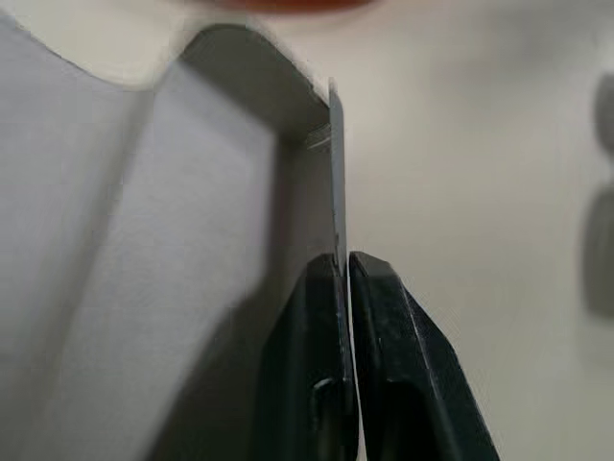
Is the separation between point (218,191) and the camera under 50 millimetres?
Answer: no
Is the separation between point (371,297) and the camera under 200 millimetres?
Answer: yes
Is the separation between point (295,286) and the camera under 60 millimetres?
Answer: no
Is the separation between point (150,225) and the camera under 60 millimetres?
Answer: no
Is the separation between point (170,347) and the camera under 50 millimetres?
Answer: no
